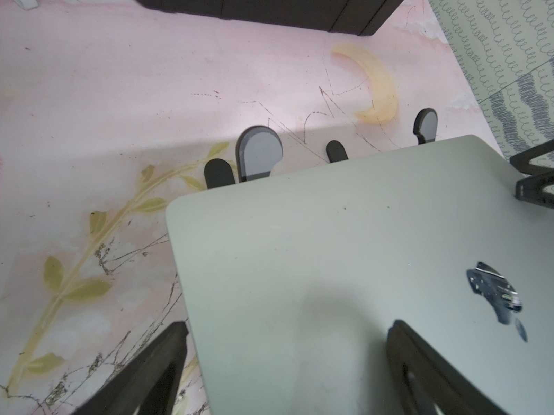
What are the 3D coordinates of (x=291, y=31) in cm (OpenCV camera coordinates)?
(2.3, -25.4, 35.4)

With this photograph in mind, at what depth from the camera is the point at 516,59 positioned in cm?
49.5

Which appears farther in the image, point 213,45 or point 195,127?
point 213,45

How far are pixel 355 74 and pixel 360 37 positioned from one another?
90mm

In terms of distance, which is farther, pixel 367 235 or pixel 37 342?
pixel 37 342

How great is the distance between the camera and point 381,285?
116 mm

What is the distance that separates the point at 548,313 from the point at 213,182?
0.270m

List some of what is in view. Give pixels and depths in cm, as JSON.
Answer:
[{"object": "lid", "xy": [319, 251], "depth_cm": 11.8}]

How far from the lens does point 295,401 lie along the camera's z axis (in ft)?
0.280

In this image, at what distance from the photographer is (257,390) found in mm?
85

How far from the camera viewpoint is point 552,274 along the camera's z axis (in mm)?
151

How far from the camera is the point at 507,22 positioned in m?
0.493

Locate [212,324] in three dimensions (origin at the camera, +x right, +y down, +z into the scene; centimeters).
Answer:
(-2.4, 4.2, 9.2)

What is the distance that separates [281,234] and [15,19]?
1.062ft

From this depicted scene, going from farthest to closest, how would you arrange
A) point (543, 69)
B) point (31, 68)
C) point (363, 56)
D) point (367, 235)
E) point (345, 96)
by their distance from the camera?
point (543, 69) > point (363, 56) > point (345, 96) > point (31, 68) > point (367, 235)

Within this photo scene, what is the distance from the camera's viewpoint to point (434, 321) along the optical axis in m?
0.113

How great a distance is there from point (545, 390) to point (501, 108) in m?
0.675

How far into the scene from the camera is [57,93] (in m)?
0.224
